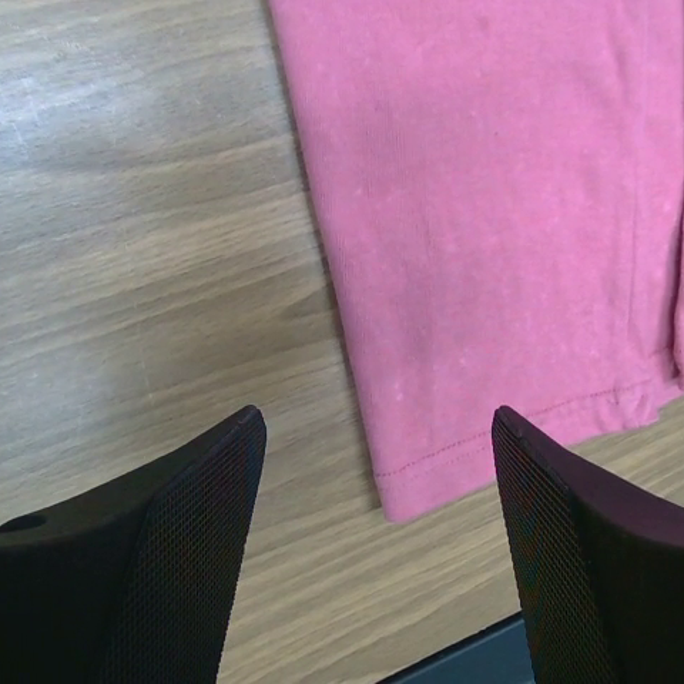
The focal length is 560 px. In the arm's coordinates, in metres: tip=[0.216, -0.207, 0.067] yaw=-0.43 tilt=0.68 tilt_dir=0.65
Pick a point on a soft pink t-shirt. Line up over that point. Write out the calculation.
Soft pink t-shirt: at (583, 203)
Where the gripper would land: (326, 361)
Offset right in the image ~ 0.101 m
Offset up in the image ~ 0.053 m
Image right, in the arm's axes = (cos(yaw), sin(yaw)) = (cos(-0.43), sin(-0.43)) = (0.909, -0.417)
Image up, in the arm's axes = (-sin(yaw), cos(yaw)) = (0.417, 0.909)
Move = offset right * image right + offset up * image up = 0.101 * (0.909, -0.417) + 0.053 * (0.417, 0.909) = (0.114, 0.006) m
New position = tip + move = (0.216, -0.207) + (0.114, 0.006) = (0.330, -0.201) m
Distance to move = sqrt(0.114**2 + 0.006**2) = 0.114 m
Lined up before the move (within 0.02 m)? 0.114 >= 0.02, so no
